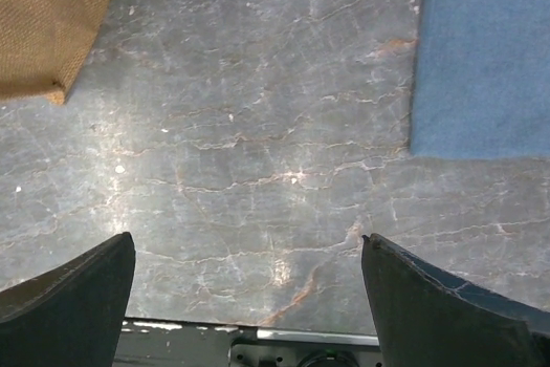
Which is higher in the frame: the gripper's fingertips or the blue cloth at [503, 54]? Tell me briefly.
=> The blue cloth at [503, 54] is higher in the frame.
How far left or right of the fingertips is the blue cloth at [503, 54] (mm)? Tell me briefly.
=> 200 millimetres right, roughly.
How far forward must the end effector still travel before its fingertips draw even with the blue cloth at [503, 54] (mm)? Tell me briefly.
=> Looks like 208 millimetres.
